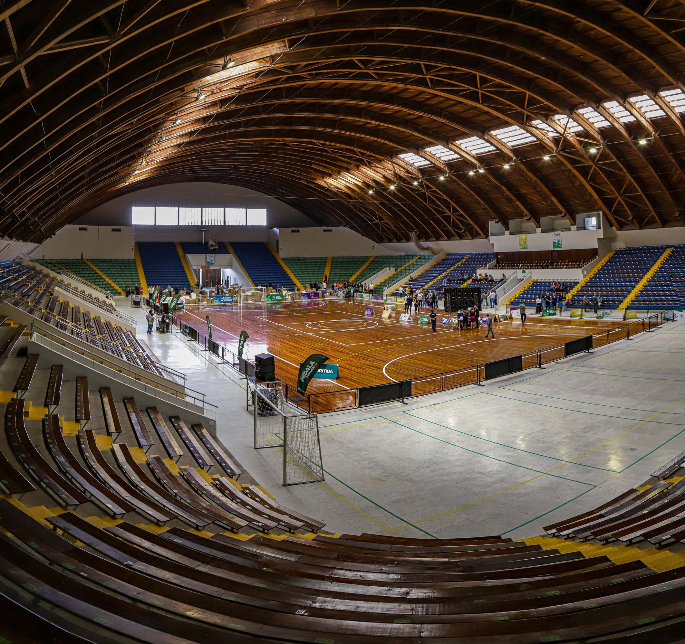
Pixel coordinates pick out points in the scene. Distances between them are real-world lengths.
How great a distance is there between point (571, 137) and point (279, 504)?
33148 millimetres

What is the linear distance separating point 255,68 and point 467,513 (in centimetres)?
1881

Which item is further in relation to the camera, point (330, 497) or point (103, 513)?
point (330, 497)

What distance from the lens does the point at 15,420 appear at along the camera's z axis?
317 inches

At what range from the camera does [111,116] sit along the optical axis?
16.0m

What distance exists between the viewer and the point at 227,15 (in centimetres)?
1291

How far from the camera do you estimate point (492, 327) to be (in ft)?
112

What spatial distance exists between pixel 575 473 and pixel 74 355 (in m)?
13.0

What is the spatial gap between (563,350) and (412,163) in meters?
26.6

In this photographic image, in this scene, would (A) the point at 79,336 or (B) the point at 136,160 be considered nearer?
(A) the point at 79,336

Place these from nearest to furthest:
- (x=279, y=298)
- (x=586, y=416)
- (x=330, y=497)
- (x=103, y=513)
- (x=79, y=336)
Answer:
(x=103, y=513) < (x=330, y=497) < (x=586, y=416) < (x=79, y=336) < (x=279, y=298)

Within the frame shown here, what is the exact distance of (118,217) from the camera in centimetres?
6419

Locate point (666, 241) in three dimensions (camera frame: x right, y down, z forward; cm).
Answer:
(2830, -702, 4241)

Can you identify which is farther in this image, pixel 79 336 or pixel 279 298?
pixel 279 298

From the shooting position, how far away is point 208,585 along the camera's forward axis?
14.1 feet

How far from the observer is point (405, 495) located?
1028 cm

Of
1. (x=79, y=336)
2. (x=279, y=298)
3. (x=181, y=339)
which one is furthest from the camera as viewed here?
(x=279, y=298)

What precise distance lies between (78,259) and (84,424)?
57.1 meters

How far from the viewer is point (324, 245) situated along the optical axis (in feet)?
239

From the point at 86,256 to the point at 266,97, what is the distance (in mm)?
42110

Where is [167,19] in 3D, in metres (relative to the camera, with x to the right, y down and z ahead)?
(-4.56, -7.88, 12.65)

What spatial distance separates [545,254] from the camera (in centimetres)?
4953

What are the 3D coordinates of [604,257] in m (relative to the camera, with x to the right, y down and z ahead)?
(24.50, -6.04, 45.47)
